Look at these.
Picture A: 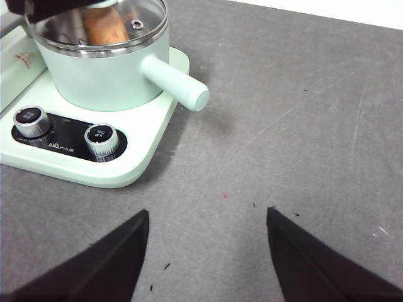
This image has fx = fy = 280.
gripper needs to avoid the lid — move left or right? Right
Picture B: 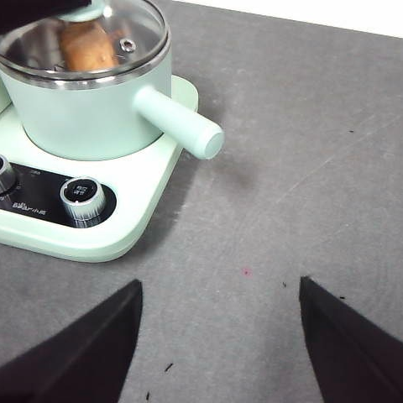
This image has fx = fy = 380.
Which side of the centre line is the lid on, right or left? Left
